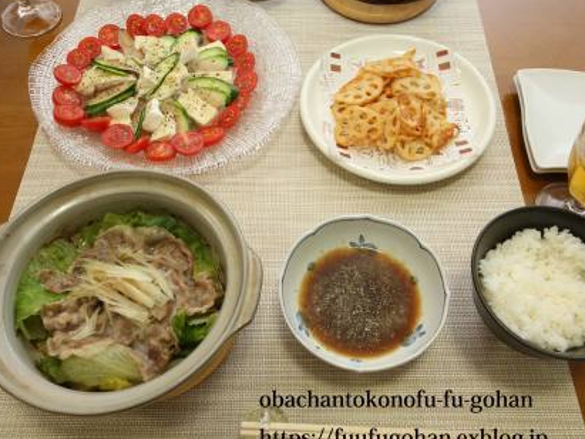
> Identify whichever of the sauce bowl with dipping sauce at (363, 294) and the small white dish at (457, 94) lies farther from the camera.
the small white dish
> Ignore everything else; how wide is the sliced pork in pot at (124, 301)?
15.6 cm
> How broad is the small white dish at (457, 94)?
20.7 cm
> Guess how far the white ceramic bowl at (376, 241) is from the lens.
56.5 cm
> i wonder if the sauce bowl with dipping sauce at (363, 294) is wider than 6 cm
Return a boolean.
true
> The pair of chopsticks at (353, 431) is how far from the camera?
49.7 cm
